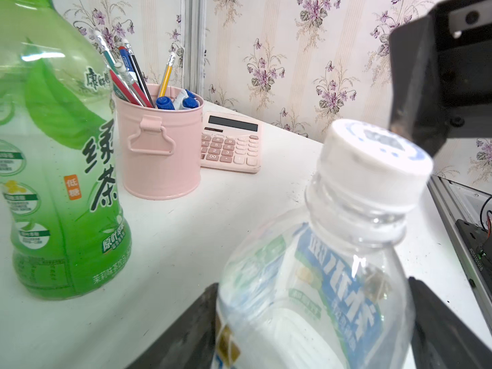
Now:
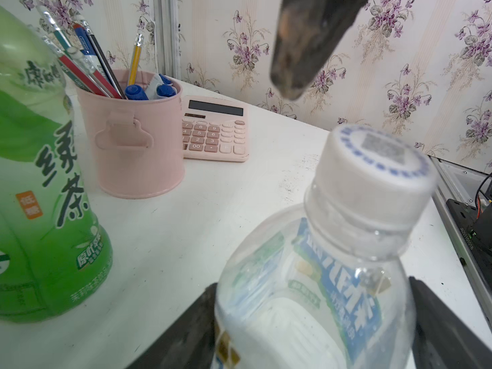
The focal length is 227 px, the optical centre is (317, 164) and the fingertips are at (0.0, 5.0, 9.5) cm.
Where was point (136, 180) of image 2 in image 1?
[158, 183]
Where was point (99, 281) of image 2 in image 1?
[118, 268]
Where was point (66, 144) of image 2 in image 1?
[107, 139]
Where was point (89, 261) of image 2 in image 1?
[112, 246]
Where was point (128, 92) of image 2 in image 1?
[158, 102]
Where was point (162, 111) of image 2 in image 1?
[186, 121]
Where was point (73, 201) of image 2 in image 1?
[105, 190]
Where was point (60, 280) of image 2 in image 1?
[86, 261]
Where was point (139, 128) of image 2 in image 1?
[165, 135]
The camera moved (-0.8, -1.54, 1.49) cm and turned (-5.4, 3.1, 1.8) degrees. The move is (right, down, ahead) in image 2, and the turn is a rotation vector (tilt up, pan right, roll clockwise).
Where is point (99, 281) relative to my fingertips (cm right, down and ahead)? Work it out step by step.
Same point in image 1: (118, 268)
Lens distortion: small
With the camera's turn undone = (118, 268) rotated by (5.4, -3.1, -1.8) degrees = (107, 254)
Disparity in y = 254 − 281 = -27 px
Pixels from centre = 254 − 164 = 90 px
Depth = (focal length × move down − pixels from centre × move ahead) / disparity = (227 × (-1.54) − 90 × 1.49) / (-27) = (-349.58 − 134.1) / (-27) = -483.68 / (-27) = 17.9 cm
Right of the camera ≈ -17.3 cm
Down from the camera ≈ 8.6 cm
Offset = (right, down, depth) − fingertips = (-17.3, 8.6, 17.9) − (0.0, 5.0, 9.5) = (-17.3, 3.6, 8.4) cm
Between the fingers? no
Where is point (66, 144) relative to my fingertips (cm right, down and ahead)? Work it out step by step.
Same point in image 1: (107, 139)
Lens distortion: small
With the camera's turn undone = (107, 139) rotated by (5.4, -3.1, -1.8) degrees = (79, 122)
Disparity in y = 122 − 144 = -22 px
Pixels from centre = 122 − 164 = -42 px
Depth = (focal length × move down − pixels from centre × move ahead) / disparity = (227 × (-1.54) − (-42) × 1.49) / (-22) = (-349.58 − (-62.58)) / (-22) = -287 / (-22) = 13.0 cm
Right of the camera = (x − centre x) × depth / focal length = (66 − 317) × 13.0 / 227 = -14.4 cm
Down from the camera = (y − centre y) × depth / focal length = (144 − 164) × 13.0 / 227 = -1.1 cm
Offset = (right, down, depth) − fingertips = (-14.4, -1.1, 13.0) − (0.0, 5.0, 9.5) = (-14.4, -6.1, 3.5) cm
Between the fingers? no
